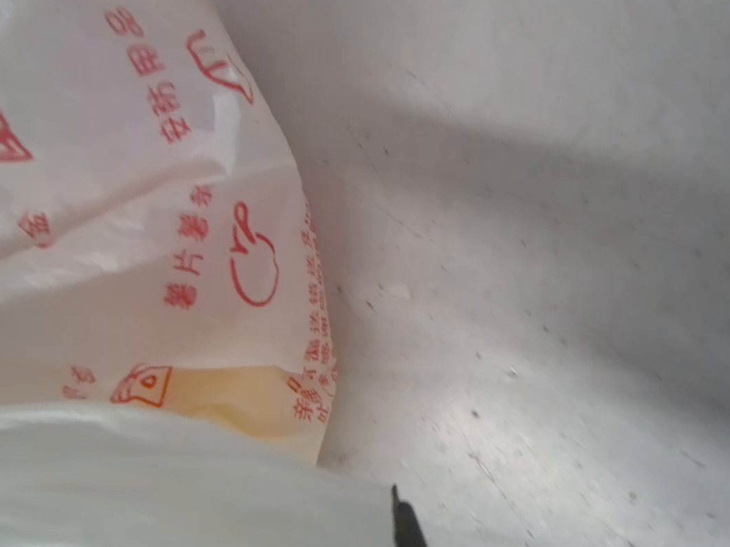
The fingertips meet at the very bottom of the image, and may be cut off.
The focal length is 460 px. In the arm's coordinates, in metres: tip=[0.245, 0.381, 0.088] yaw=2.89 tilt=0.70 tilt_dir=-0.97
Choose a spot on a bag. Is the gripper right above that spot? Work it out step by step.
Bag: pixel (25, 268)
Where the gripper would land: (490, 422)
Offset right in the picture ≈ -0.079 m
Offset up in the picture ≈ 0.049 m
Picture right, in the arm's axes = (cos(yaw), sin(yaw)) = (cos(2.89), sin(2.89)) = (-0.969, 0.249)
Picture up, in the arm's axes = (-sin(yaw), cos(yaw)) = (-0.249, -0.969)
Move = offset right · picture right + offset up · picture up = -0.079 · (-0.969, 0.249) + 0.049 · (-0.249, -0.969) = (0.064, -0.067) m
Target = tip + move = (0.245, 0.381) + (0.064, -0.067) = (0.309, 0.314) m
Distance to move = √(0.064² + (-0.067)²) = 0.093 m
Lined up (within 0.02 m)? 0.093 ≥ 0.02, so no
